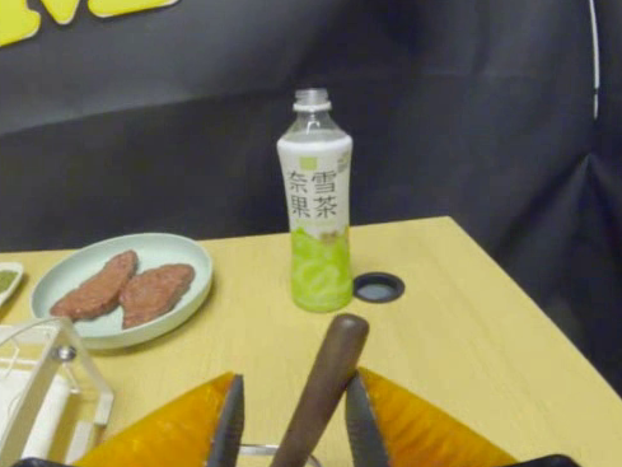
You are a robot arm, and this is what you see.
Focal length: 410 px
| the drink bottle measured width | 0.050 metres. |
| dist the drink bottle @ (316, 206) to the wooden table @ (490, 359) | 0.200 metres. |
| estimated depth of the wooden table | 0.281 metres. |
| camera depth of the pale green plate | 0.304 metres. |
